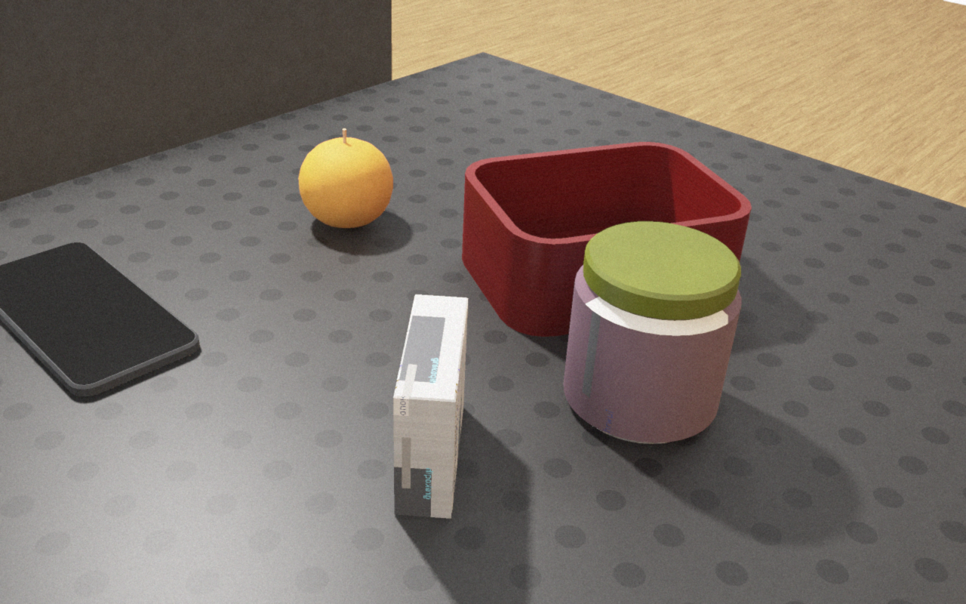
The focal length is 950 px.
From the camera's viewpoint, the closer of the bin located at <579, 208> and the phone located at <89, 319> is the phone.
From the camera's viewpoint, the closer of the jar located at <651, 331> and point <582, 198> is the jar located at <651, 331>.
From the camera's viewpoint, the closer of the box located at <429, 407> and point <59, 329> is the box located at <429, 407>.
From the camera's viewpoint, the closer of point <554, 469> and point <103, 304> is point <554, 469>.
From the camera's viewpoint, the closer of point <752, 383> and point <644, 506> is point <644, 506>.
The 3D distance between the bin located at <579, 208> and the phone located at <89, 319> comes to 34.1 centimeters.
The straight-line distance between the box located at <429, 407> and the jar located at <651, 331> is 12.0 centimeters.
Measured from the camera, point <582, 482> is 48.3 centimeters away.
